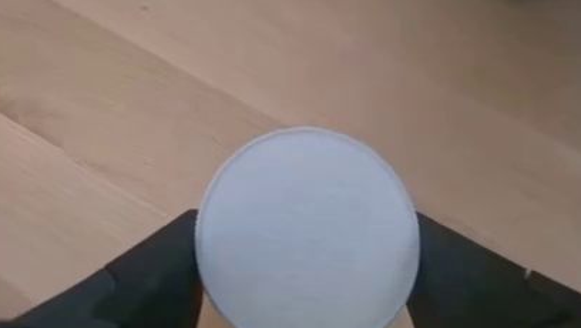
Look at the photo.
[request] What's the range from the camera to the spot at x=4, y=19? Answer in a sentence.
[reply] It's roughly 0.168m from the lens.
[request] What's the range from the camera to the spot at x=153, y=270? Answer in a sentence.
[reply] It's roughly 0.072m from the lens.
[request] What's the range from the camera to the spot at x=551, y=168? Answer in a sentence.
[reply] It's roughly 0.168m from the lens.
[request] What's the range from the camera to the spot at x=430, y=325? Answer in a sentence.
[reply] It's roughly 0.089m from the lens.
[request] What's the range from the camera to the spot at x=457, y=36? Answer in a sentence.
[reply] It's roughly 0.181m from the lens.
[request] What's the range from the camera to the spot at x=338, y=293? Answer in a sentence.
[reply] It's roughly 0.085m from the lens.
